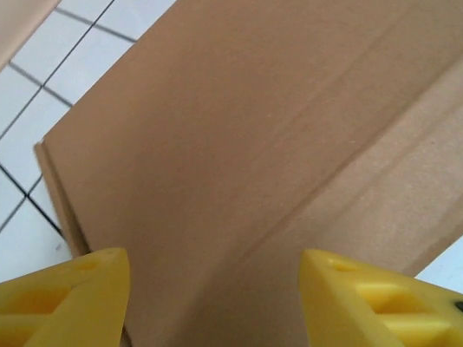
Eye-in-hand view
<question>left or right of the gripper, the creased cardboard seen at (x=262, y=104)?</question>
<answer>Right</answer>
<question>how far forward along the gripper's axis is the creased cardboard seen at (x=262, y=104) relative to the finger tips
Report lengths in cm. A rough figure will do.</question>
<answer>About 9 centimetres</answer>
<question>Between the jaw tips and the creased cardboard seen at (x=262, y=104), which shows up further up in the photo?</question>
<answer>The creased cardboard seen at (x=262, y=104)</answer>
